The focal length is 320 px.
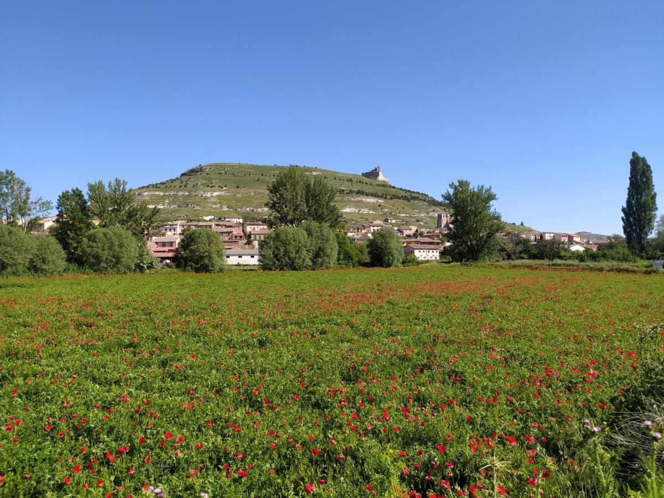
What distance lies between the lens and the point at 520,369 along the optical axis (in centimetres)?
733

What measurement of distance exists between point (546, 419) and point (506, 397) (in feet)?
2.60

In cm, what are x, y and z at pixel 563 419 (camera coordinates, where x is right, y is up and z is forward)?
(380, -280, 521)

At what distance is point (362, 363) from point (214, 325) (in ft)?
20.3

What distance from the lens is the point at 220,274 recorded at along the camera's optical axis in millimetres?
37938

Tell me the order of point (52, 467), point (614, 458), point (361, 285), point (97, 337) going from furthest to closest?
point (361, 285), point (97, 337), point (52, 467), point (614, 458)

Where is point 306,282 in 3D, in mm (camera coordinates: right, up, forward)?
(-2296, -2987, 28219)

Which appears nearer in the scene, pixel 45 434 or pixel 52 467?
pixel 52 467

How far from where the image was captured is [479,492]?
130 inches

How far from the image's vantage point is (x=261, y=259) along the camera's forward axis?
49.2 meters

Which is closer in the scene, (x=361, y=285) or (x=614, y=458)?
(x=614, y=458)

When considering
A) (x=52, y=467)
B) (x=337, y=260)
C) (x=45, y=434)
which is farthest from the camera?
(x=337, y=260)

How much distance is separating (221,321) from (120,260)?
3715 cm

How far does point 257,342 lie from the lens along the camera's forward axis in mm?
9531

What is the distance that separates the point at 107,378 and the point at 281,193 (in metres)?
55.3

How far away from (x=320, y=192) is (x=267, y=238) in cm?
1747

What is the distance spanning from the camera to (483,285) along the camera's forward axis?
25406mm

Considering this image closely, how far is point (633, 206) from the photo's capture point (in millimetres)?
61938

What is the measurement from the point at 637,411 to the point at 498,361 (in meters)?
2.99

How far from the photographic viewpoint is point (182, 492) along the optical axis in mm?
3582

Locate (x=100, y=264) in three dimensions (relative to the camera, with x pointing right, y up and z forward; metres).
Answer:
(-29.24, -1.99, 39.94)

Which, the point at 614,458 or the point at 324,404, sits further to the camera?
the point at 324,404

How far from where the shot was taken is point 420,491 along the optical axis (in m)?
3.85
